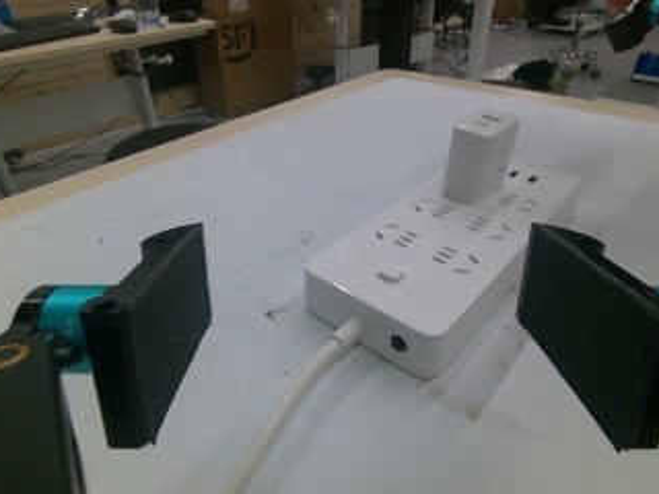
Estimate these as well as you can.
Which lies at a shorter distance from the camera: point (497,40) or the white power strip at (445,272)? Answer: the white power strip at (445,272)
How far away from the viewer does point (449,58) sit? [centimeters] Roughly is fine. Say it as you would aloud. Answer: three hundred nineteen centimetres
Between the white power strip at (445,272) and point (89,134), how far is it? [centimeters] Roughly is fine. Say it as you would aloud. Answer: two hundred fifty-four centimetres
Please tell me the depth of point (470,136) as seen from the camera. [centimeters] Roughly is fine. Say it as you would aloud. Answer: twenty-seven centimetres
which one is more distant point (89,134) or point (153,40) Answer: point (89,134)
